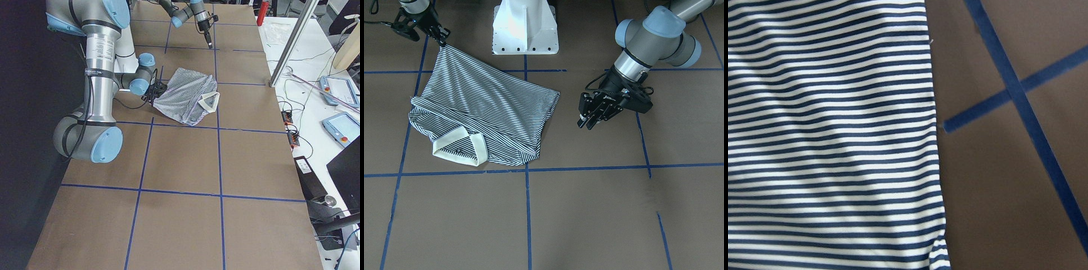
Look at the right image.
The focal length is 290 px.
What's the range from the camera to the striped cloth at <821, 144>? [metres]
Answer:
~0.221 metres
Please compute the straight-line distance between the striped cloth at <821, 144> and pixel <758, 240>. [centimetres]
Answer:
~8.9 centimetres
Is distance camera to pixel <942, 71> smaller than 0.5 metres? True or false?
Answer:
True
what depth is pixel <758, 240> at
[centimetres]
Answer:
~22.4 centimetres
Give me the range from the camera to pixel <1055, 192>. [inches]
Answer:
~8.6 inches
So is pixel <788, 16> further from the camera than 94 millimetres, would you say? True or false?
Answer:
True
